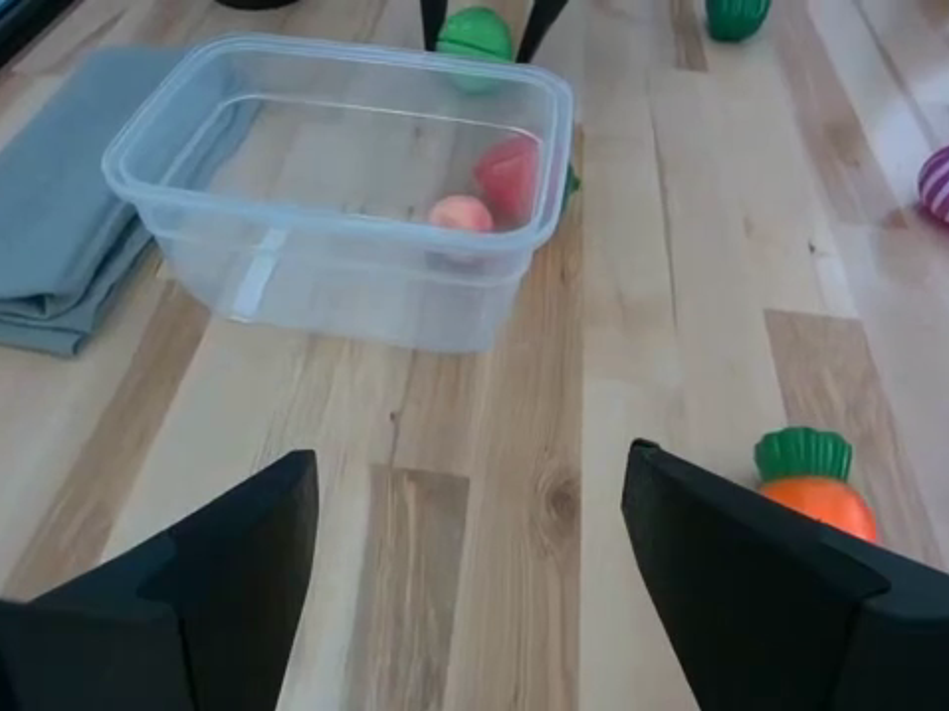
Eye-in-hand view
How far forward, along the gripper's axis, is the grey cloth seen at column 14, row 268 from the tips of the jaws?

0.195 meters.

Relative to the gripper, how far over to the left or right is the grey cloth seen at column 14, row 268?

0.192 meters to the left.

